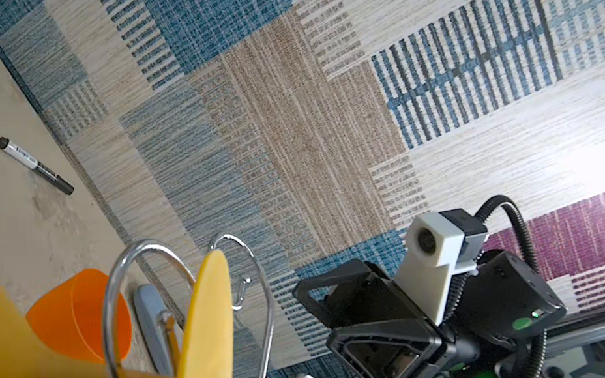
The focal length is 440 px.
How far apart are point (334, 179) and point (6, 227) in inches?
20.91

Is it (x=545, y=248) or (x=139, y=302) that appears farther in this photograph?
(x=545, y=248)

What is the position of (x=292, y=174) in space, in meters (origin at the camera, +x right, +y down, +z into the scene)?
(-0.025, -0.023, 0.789)

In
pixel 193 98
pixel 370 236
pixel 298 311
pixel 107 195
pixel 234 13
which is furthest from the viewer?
pixel 298 311

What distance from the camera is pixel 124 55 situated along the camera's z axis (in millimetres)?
677

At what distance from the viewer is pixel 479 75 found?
2.465 feet

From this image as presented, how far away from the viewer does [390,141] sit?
2.567 ft

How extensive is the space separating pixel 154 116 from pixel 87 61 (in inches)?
5.57

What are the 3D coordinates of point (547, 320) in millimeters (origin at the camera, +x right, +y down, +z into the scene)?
(203, 109, 462)

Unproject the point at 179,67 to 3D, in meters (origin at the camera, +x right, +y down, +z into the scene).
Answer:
(-0.201, -0.188, 0.695)

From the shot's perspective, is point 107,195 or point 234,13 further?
point 107,195

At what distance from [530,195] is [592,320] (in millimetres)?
278

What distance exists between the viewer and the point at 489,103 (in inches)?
30.42

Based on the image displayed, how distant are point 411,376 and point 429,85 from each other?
0.47m

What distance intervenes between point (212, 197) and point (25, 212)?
33.9 centimetres

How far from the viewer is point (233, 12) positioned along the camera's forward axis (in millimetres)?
672

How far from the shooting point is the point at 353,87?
2.425ft

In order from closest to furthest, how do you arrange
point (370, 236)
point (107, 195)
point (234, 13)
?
point (234, 13), point (107, 195), point (370, 236)

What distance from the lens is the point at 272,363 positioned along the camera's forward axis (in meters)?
0.98

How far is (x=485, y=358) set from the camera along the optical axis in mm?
490

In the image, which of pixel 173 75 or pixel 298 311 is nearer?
pixel 173 75

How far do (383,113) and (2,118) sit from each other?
1.931 ft

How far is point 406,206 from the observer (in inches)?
32.86
